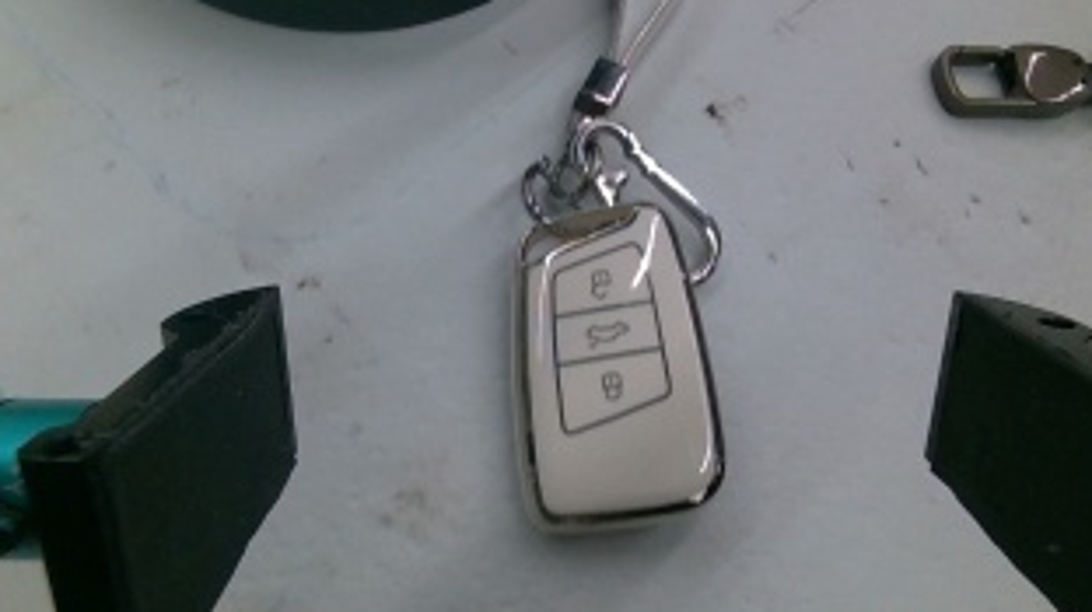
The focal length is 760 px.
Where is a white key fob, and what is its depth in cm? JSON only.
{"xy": [614, 396], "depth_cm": 15.5}
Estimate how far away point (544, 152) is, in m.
0.20
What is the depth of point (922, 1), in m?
0.23
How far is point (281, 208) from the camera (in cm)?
18.1
